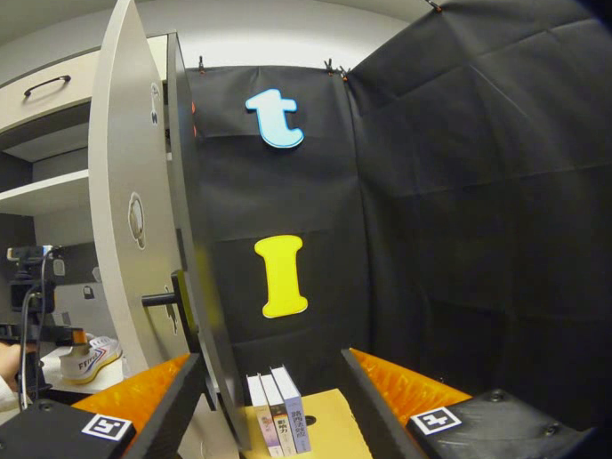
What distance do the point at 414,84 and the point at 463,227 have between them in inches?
21.72

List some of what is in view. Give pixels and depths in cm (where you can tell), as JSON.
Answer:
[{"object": "shelf", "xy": [36, 193], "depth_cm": 36.3}, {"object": "shoe", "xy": [90, 359], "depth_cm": 40.3}, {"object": "drawer", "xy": [32, 101]}]

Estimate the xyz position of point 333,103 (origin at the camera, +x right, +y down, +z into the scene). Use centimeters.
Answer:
(13.4, -61.4, 112.4)

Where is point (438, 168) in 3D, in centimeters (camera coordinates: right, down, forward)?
(41.0, -20.7, 79.3)

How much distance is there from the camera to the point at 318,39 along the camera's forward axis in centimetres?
119.5

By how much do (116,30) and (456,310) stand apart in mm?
987

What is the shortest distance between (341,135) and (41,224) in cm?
113.5

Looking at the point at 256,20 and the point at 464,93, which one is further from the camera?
the point at 256,20

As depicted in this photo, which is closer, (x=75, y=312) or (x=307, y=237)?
(x=75, y=312)

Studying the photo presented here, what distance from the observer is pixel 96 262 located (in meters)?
0.591

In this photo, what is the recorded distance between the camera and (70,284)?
1.841 feet

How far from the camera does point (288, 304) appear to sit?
0.991 meters

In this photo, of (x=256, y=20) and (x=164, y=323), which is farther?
(x=256, y=20)

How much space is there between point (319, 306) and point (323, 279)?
11.5 cm

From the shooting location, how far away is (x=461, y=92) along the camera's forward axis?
0.649 meters

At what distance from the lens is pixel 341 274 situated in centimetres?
106.6

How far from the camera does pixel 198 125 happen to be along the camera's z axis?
0.918 meters

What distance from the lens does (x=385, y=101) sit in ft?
3.114
